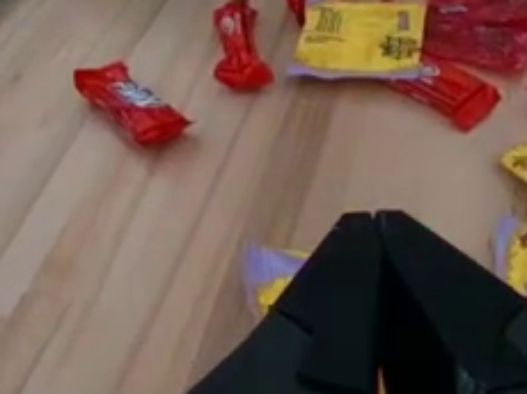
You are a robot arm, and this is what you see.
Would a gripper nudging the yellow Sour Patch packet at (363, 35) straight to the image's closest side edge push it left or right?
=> Right
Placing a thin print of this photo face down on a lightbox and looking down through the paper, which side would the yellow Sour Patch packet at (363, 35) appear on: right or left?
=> Left
